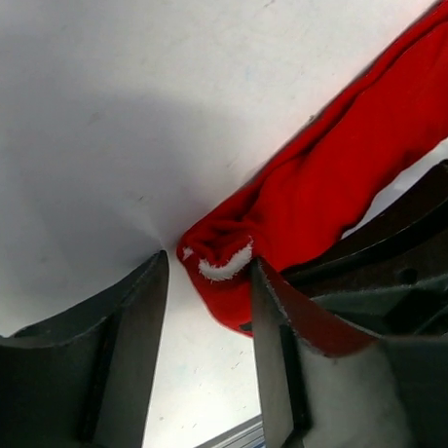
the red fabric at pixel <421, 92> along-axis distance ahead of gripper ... 65 mm
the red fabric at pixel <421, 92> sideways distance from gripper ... 91 mm to the right
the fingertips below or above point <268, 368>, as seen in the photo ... above
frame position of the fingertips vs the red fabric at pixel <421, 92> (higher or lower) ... lower
